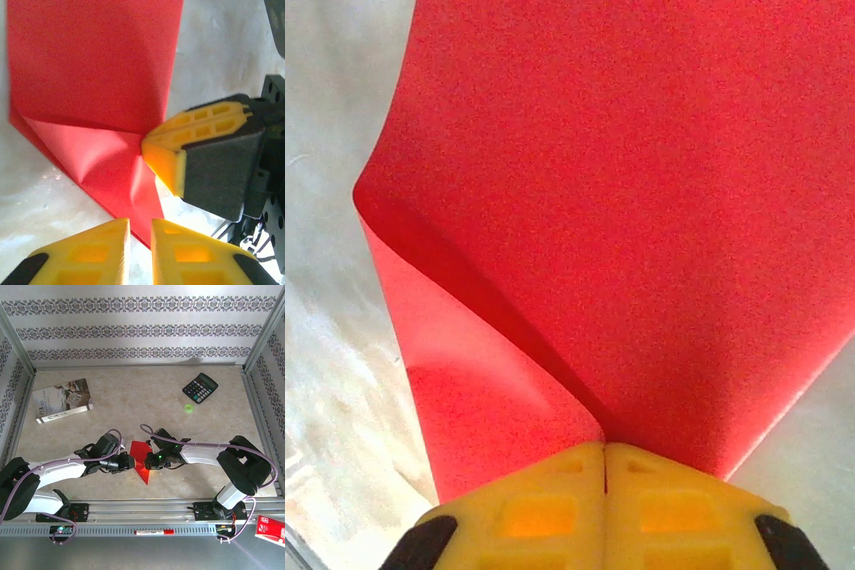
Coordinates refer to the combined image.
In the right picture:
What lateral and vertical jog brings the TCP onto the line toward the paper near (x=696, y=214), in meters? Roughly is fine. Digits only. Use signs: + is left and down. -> (-0.01, -0.05)
